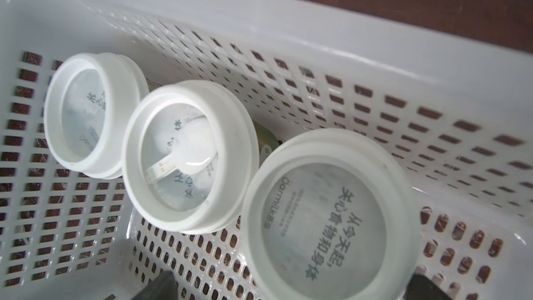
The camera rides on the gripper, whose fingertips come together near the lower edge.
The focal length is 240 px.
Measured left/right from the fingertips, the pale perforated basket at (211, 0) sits 2.8 cm left.
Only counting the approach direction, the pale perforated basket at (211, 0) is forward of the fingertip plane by 3.4 cm.
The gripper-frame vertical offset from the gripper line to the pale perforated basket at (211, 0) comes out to 9.3 cm up.
